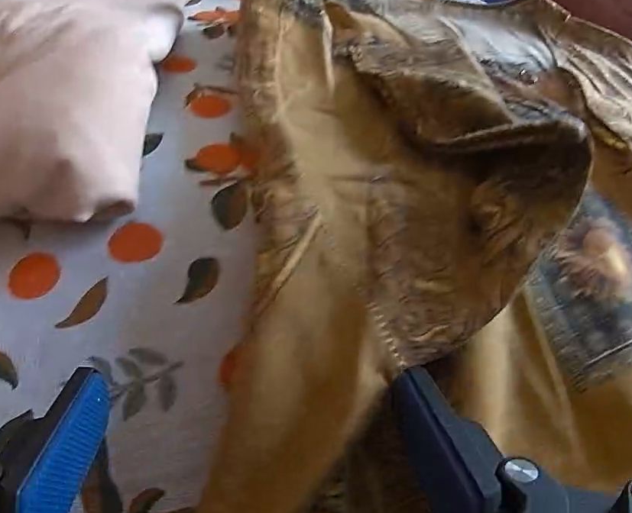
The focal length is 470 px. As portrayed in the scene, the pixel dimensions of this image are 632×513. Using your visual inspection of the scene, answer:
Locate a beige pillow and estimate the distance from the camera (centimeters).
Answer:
[40, 120], 13.5 centimeters

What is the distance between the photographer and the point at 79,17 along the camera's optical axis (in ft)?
0.602

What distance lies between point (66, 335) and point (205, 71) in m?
0.166

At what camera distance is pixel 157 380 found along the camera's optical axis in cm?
12.5

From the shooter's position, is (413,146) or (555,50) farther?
(555,50)

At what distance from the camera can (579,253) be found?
0.609ft

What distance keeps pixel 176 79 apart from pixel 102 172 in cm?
10.8

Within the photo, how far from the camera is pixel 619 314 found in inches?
6.60

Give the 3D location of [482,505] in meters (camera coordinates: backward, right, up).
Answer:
(-0.069, 0.030, -0.042)

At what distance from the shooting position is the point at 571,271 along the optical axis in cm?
17.8

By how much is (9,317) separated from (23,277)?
1.7 centimetres

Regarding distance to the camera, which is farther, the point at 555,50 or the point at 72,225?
the point at 555,50

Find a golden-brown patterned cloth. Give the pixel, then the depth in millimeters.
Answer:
[453, 204], 170 millimeters

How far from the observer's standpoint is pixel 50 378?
119mm

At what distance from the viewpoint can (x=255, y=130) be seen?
183 mm

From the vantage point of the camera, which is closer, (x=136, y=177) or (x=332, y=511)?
(x=332, y=511)

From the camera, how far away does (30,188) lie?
0.448ft

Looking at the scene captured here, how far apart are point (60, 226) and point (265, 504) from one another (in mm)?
124

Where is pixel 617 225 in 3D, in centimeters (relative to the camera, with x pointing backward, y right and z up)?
(-20.7, 15.7, 1.6)
